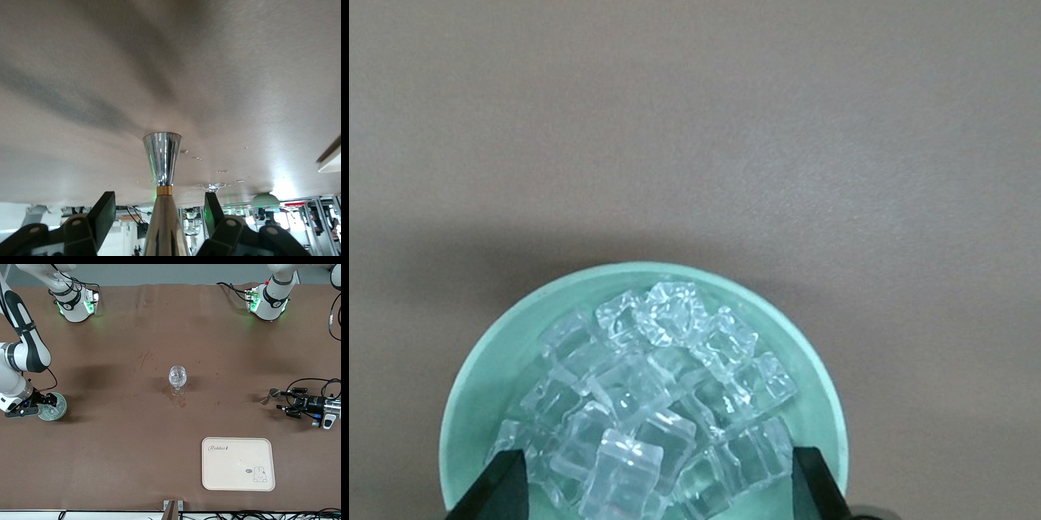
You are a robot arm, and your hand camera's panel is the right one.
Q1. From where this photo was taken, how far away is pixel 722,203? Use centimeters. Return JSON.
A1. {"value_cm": 21.8}

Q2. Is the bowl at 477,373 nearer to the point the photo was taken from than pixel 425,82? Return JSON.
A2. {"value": true}

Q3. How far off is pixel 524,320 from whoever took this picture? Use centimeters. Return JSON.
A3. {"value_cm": 17.8}

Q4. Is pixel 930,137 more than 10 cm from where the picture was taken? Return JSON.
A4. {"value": true}

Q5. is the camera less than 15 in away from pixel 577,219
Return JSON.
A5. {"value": true}

